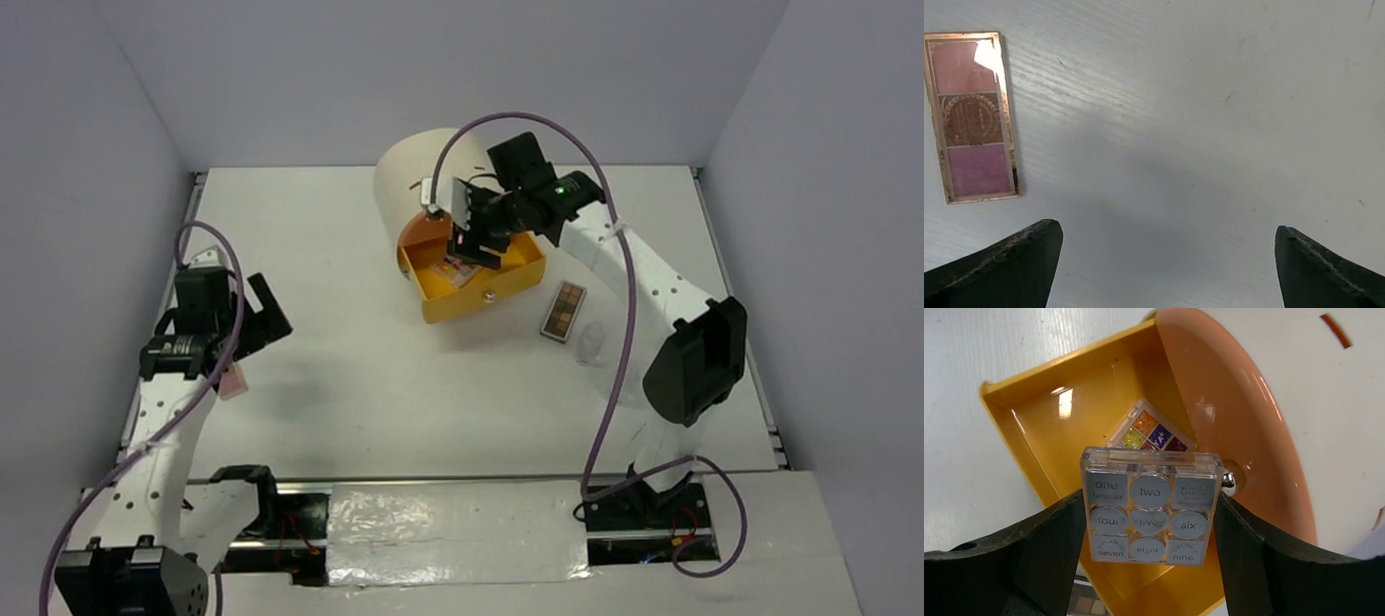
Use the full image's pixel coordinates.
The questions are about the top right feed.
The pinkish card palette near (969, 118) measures 4.6 cm across.
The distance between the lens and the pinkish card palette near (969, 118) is 25.0 cm.
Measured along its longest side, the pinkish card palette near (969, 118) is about 10.4 cm.
